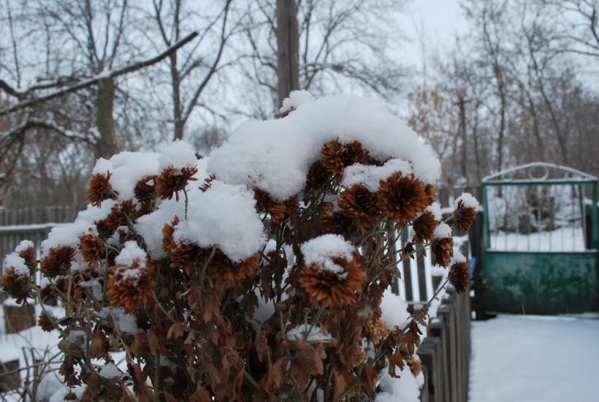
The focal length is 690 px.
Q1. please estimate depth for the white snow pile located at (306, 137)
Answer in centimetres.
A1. 66.8 centimetres

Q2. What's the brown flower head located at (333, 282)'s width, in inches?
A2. 1.9 inches

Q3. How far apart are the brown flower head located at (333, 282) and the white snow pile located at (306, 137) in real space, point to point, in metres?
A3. 0.181 metres

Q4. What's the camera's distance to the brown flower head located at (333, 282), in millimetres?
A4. 537 millimetres

